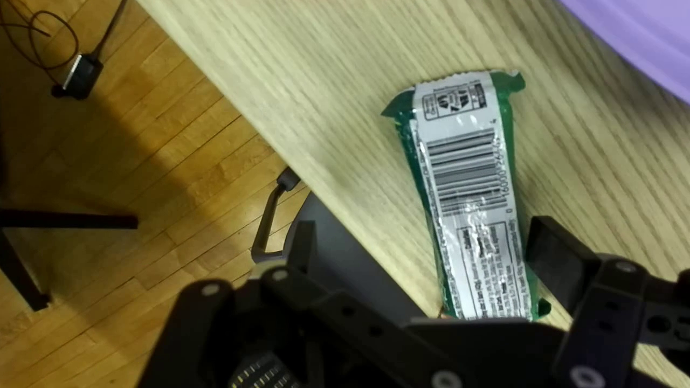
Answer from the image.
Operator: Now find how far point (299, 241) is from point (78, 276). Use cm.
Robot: Around 142.6 centimetres
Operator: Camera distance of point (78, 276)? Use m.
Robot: Around 1.258 metres
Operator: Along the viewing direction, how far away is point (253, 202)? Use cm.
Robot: Around 104.1 centimetres
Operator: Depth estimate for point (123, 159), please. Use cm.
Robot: Around 105.6 centimetres
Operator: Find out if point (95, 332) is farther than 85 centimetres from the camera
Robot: Yes
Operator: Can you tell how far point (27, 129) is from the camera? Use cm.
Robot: Around 106.5 centimetres
